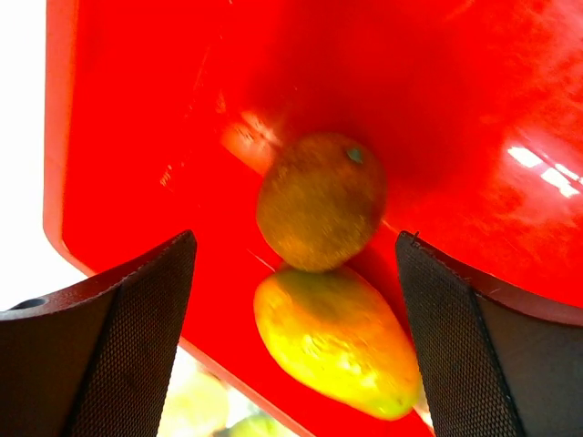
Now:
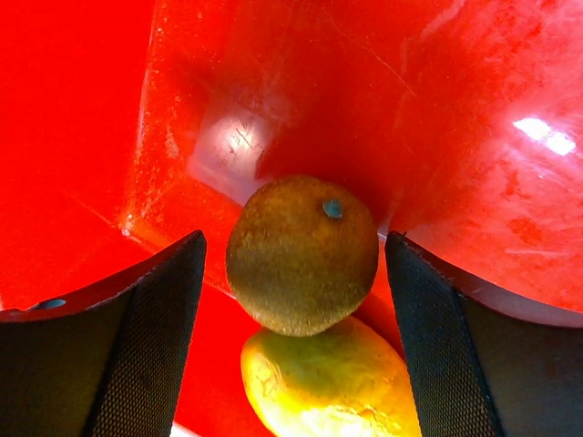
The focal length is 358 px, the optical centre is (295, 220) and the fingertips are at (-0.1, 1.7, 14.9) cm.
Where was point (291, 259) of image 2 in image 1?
[318, 190]
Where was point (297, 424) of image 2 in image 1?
[299, 346]
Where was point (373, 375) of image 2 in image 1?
[369, 315]
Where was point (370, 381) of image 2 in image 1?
[366, 319]
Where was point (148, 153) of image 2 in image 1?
[199, 108]
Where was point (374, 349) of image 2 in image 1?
[372, 295]
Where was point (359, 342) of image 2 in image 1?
[359, 287]
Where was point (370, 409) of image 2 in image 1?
[363, 342]
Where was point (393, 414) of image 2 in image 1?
[383, 351]
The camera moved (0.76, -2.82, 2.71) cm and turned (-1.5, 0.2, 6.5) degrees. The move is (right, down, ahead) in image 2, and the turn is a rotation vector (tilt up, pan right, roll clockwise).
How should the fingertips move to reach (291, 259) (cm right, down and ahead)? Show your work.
Same point in image 1: (318, 190)
Lens distortion: small
With the camera's turn undone = (318, 190) rotated by (1.5, -0.2, -6.5) degrees = (313, 178)
Disparity in y = 178 - 259 = -81 px
Pixels from centre = 178 - 220 = -42 px
Depth = (focal length * move down - pixels from centre * move ahead) / disparity = (358 * (-2.82) - (-42) * 2.71) / (-81) = (-1009.56 - (-113.82)) / (-81) = -895.74 / (-81) = 11.1 cm
Right of the camera = (x - centre x) * depth / focal length = (291 - 295) * 11.1 / 358 = -0.1 cm
Down from the camera = (y - centre y) * depth / focal length = (259 - 220) * 11.1 / 358 = 1.2 cm
Offset = (right, down, depth) - fingertips = (-0.1, 1.2, 11.1) - (-0.1, 1.7, 14.9) = (0.0, -0.5, -3.8) cm
Is that point where the fingertips would close? no
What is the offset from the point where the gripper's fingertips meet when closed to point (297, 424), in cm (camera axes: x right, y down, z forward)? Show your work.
Same point in image 1: (299, 346)
Lens distortion: small
With the camera's turn undone = (299, 346) rotated by (1.5, -0.2, -6.5) degrees = (311, 334)
Disparity in y = 334 - 424 = -90 px
Pixels from centre = 334 - 220 = 114 px
Depth = (focal length * move down - pixels from centre * move ahead) / disparity = (358 * (-2.82) - 114 * 2.71) / (-90) = (-1009.56 - 308.94) / (-90) = -1318.5 / (-90) = 14.7 cm
Right of the camera = (x - centre x) * depth / focal length = (297 - 295) * 14.7 / 358 = 0.1 cm
Down from the camera = (y - centre y) * depth / focal length = (424 - 220) * 14.7 / 358 = 8.4 cm
Offset = (right, down, depth) - fingertips = (0.1, 8.4, 14.7) - (-0.1, 1.7, 14.9) = (0.2, 6.7, -0.2) cm
Is that point where the fingertips would close? no
